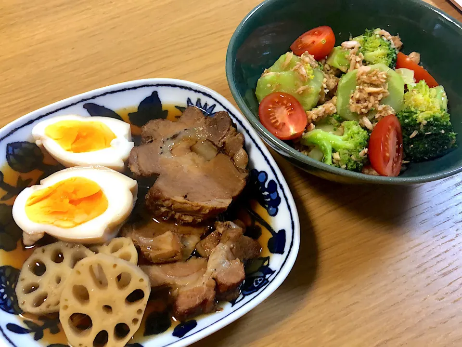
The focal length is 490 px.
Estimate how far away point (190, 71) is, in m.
0.29
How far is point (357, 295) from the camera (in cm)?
22.8
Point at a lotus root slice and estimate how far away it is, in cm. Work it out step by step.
Location: (47, 276)
Endpoints: (22, 310), (71, 243)
Size in pixels = sqrt((71 - 22)**2 + (310 - 243)**2) = 83 px
Real size ~ 3.8 cm
Depth = focal length * real size / size in pixels = 490 * 3.8 / 83 = 22.4 cm
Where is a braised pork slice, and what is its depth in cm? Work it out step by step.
Location: (191, 165)
Endpoints: (146, 196), (243, 142)
Size in pixels = sqrt((243 - 146)**2 + (196 - 142)**2) = 111 px
Real size ~ 5.6 cm
Depth = focal length * real size / size in pixels = 490 * 5.6 / 111 = 24.7 cm
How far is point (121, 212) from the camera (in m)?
0.23
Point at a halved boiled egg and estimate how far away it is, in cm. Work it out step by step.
Location: (76, 206)
Endpoints: (13, 217), (136, 192)
Size in pixels = sqrt((136 - 13)**2 + (217 - 192)**2) = 126 px
Real size ~ 6.0 cm
Depth = focal length * real size / size in pixels = 490 * 6.0 / 126 = 23.3 cm
